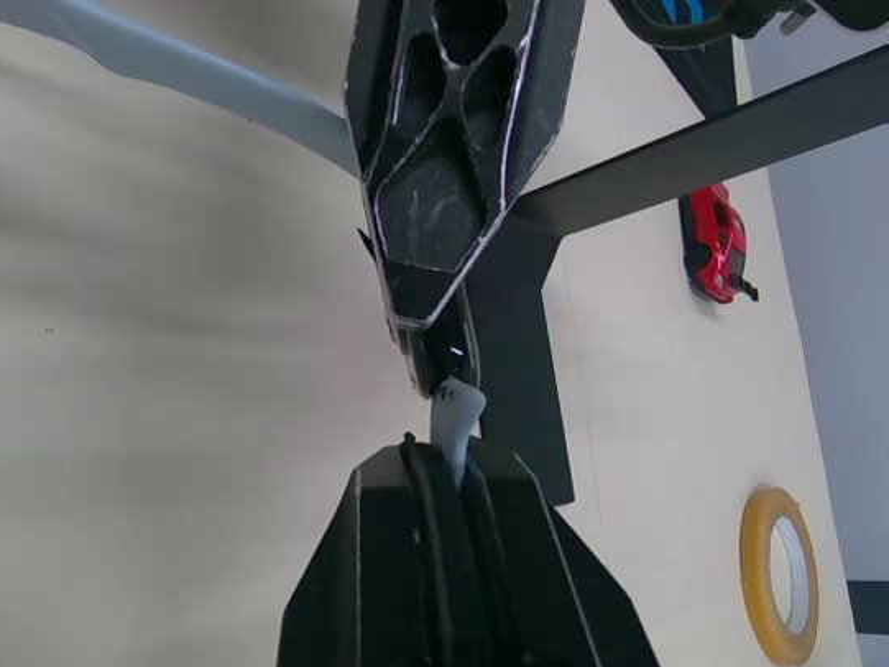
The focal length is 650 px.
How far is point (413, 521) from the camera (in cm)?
7.1
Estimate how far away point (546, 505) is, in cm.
7.3
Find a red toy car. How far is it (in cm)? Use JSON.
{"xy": [712, 225], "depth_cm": 41.7}
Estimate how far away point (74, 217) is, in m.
0.147
